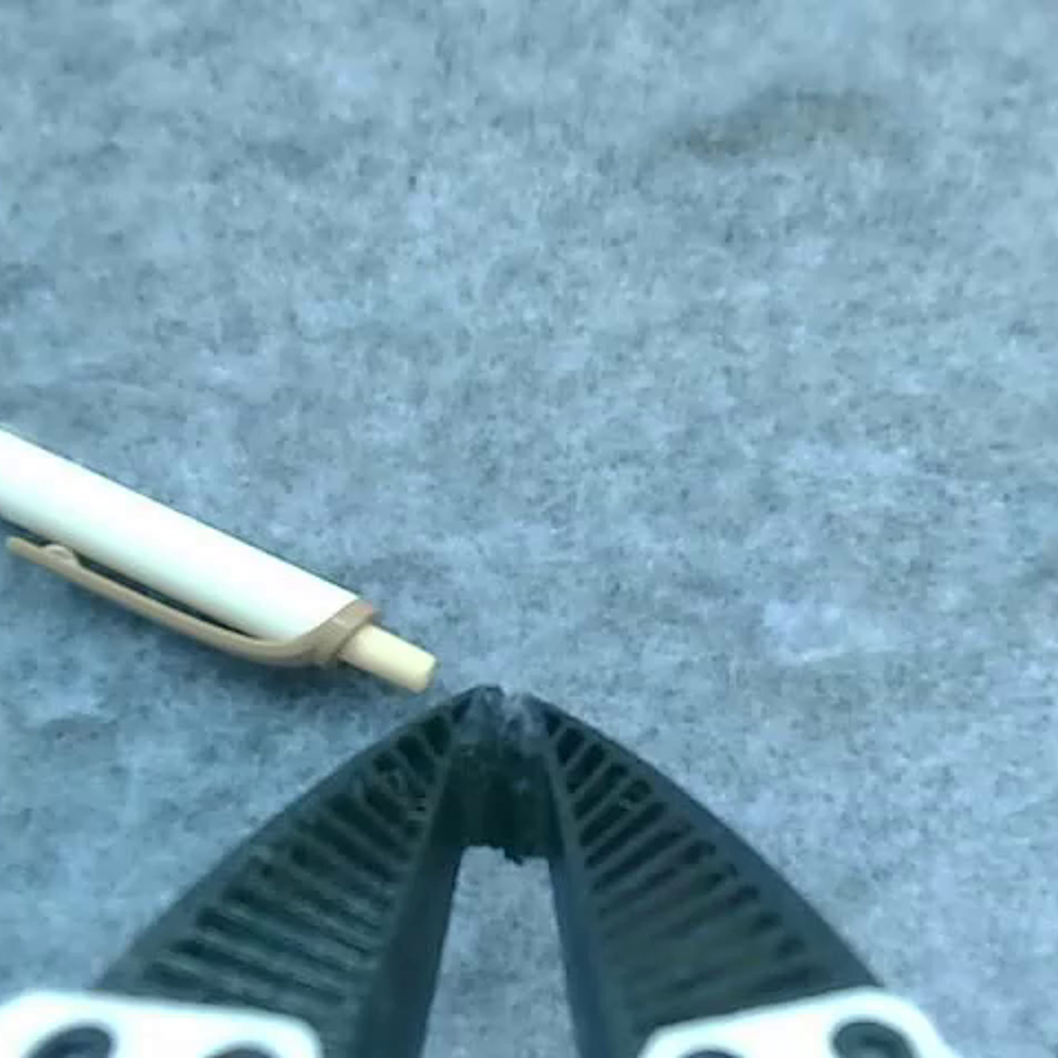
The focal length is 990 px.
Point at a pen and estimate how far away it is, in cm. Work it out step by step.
Location: (155, 554)
Opposite edges: (102, 594), (147, 499)
Span in the image = sqrt((147 - 102)^2 + (594 - 499)^2) = 105 px
Physical span ≈ 1.4 cm
Distance from the camera = focal length * physical span / span in the image = 990 * 1.4 / 105 = 13.2 cm
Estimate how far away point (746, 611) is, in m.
0.136
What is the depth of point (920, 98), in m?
0.147
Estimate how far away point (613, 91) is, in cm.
14.7
